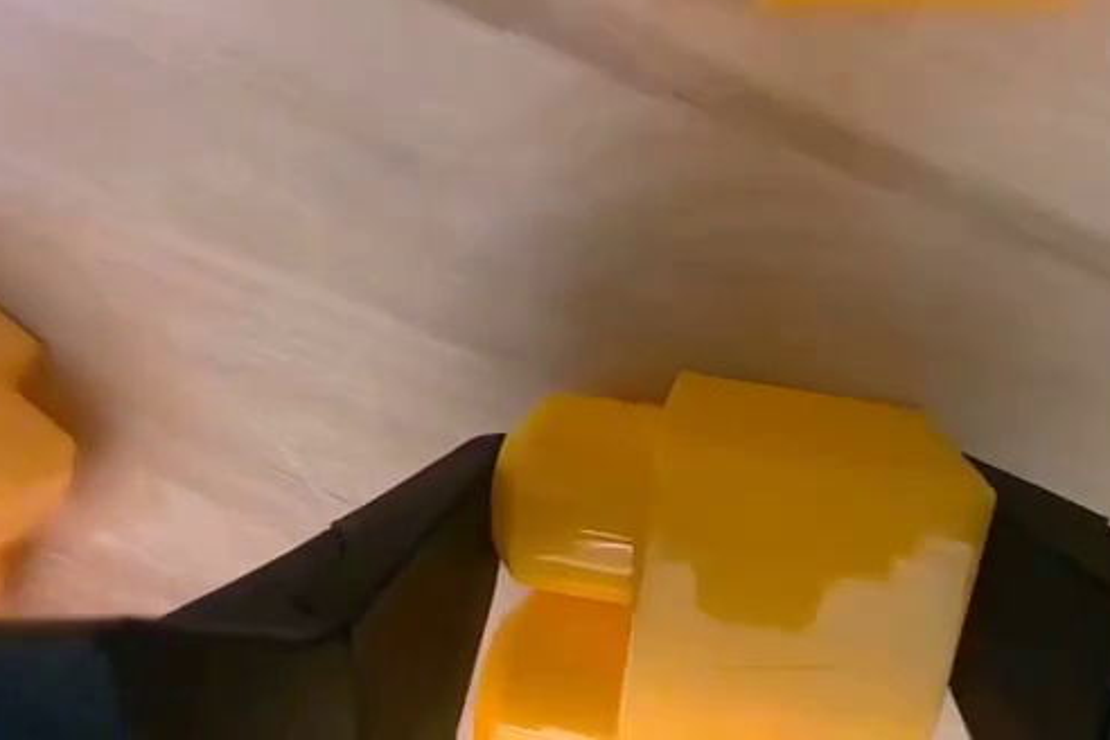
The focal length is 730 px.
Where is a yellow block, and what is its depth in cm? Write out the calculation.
Position in the image: (788, 506)
Edge pixels: (504, 557), (978, 557)
Size in the image = 978 - 504 = 474 px
True size ≈ 5.2 cm
Depth = focal length * true size / size in the image = 730 * 5.2 / 474 = 8.0 cm
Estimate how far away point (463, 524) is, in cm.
7.8
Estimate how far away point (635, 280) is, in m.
0.092
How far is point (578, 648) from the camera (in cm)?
9.4
